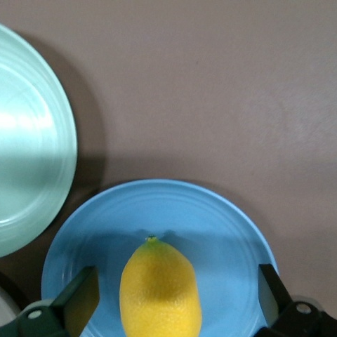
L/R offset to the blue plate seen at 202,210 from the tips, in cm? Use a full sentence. Lining my fingers up with the blue plate seen at 202,210 takes a sideways move of 1.6 centimetres right.
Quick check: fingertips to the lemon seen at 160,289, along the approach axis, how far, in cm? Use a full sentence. Along the gripper's pointing direction, the lemon seen at 160,289 lies ahead of the fingertips by 1.6 centimetres.
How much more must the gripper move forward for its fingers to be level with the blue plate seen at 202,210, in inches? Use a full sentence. In the pointing direction, the distance still to close between the jaws and the blue plate seen at 202,210 is 2.5 inches.
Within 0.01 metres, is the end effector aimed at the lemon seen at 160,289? No.
